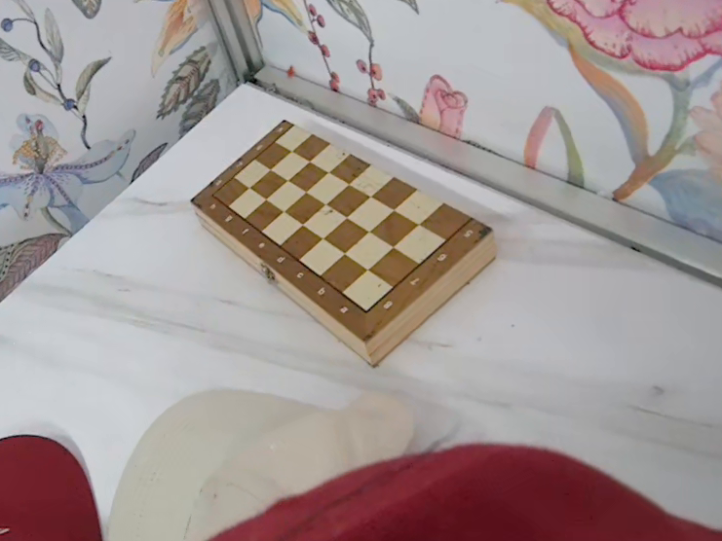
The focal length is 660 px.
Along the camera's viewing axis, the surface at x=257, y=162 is 62.4cm out.
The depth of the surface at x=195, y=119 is 81.1cm.
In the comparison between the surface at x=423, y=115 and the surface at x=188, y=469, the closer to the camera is the surface at x=188, y=469.
